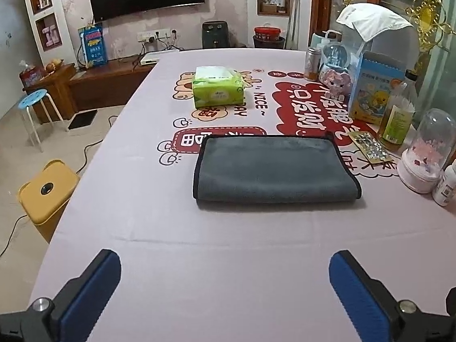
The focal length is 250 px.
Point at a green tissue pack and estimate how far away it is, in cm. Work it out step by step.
Position in the image: (219, 92)
Edges: (192, 88), (244, 84)
Size in the image = √((244 - 192)² + (88 - 84)²) = 52 px
Actual size ≈ 13.6 cm
Distance = focal length × actual size / size in the image = 250 × 13.6 / 52 = 65.4 cm
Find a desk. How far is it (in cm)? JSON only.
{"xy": [248, 272], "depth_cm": 34.5}
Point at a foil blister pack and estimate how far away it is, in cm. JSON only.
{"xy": [370, 147], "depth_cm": 51.2}
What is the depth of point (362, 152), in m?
0.504
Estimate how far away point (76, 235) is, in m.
0.396
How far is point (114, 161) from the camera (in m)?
0.528
